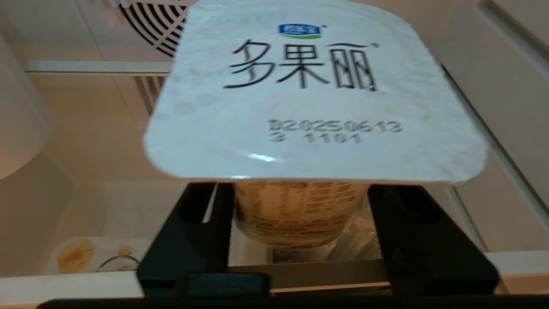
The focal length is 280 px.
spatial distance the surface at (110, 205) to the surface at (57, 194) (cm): 5.5
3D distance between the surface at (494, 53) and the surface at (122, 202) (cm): 40.6
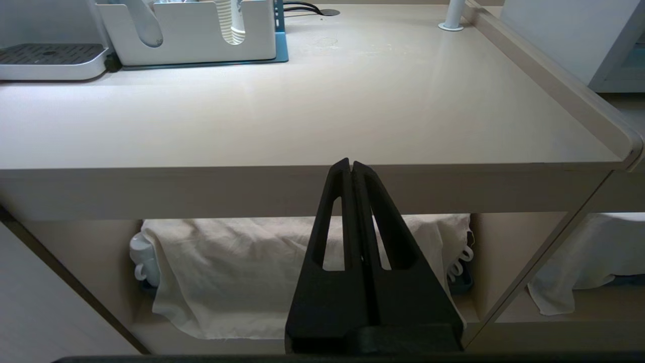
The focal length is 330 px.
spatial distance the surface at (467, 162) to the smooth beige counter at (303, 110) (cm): 23.5
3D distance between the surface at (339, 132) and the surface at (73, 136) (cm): 35.0
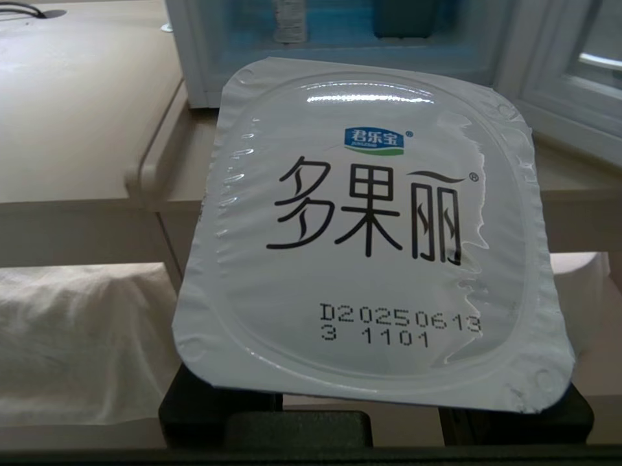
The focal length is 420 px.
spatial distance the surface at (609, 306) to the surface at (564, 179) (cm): 63.7
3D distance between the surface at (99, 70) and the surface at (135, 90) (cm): 10.3
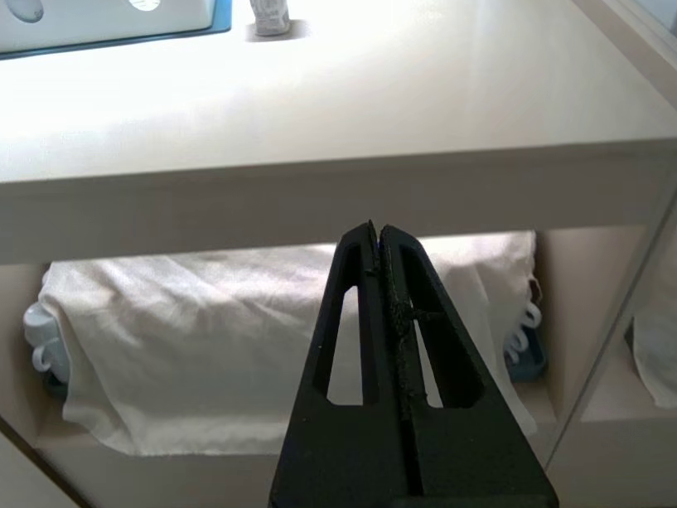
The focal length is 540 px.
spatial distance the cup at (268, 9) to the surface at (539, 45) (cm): 30.5
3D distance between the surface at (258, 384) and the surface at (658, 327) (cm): 61.3
